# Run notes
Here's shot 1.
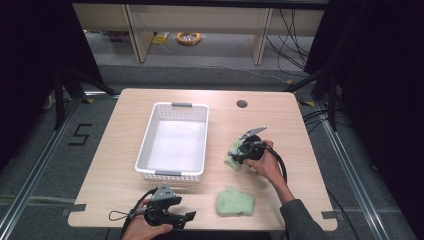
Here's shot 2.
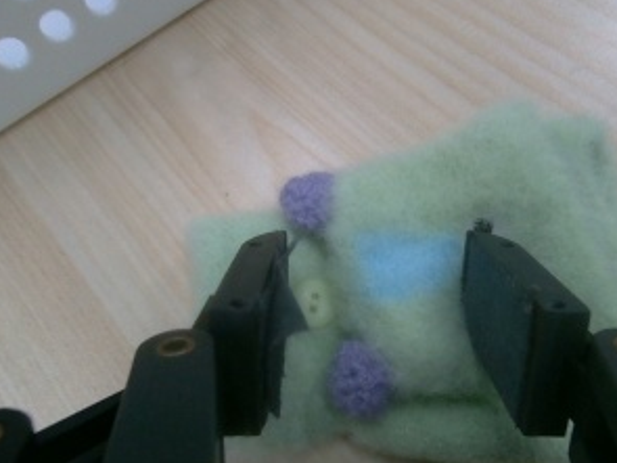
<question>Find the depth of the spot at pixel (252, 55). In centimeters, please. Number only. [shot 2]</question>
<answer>15.7</answer>
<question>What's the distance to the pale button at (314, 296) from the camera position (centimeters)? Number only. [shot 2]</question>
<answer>9.9</answer>
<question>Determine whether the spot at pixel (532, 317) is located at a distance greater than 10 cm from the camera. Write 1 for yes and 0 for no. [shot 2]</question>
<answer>0</answer>
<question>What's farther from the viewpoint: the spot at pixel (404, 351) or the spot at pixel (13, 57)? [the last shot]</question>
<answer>spot at pixel (13, 57)</answer>
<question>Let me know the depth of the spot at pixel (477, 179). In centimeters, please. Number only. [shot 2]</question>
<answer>11.7</answer>
